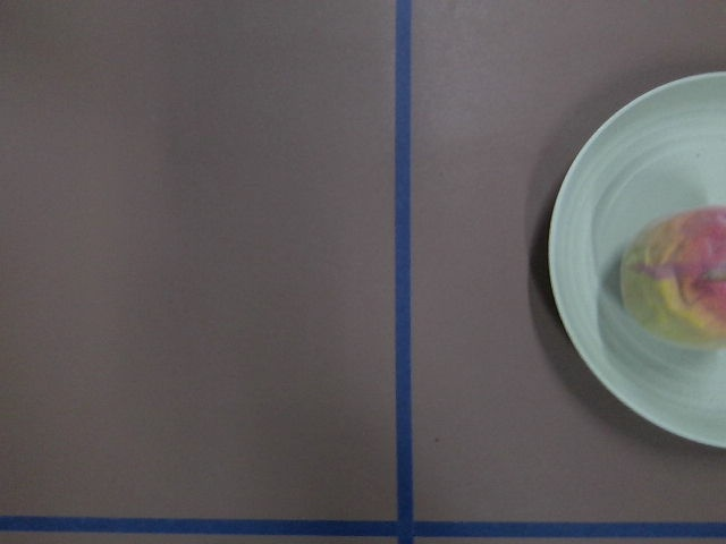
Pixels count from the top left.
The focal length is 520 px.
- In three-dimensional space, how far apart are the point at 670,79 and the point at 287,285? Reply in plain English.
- Close to 282mm.
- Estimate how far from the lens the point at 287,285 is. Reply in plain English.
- Around 343mm.
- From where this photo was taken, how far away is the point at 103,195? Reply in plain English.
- It's 348mm away.
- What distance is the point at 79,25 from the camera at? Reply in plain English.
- Close to 352mm.
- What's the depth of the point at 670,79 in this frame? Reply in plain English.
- About 337mm from the camera.
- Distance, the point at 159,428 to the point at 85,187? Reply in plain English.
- Roughly 168mm.
